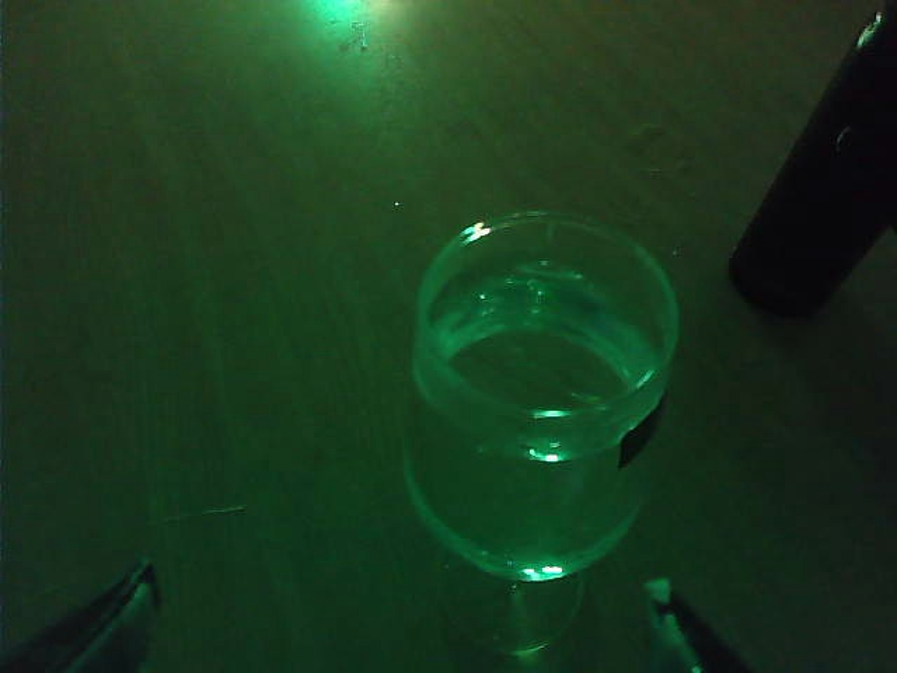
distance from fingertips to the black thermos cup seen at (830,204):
34 cm
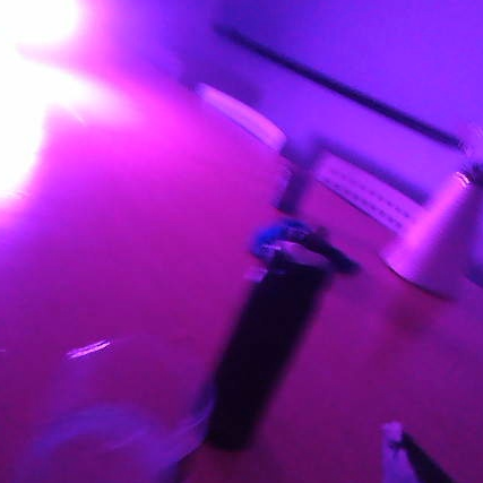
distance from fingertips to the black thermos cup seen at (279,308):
35 cm
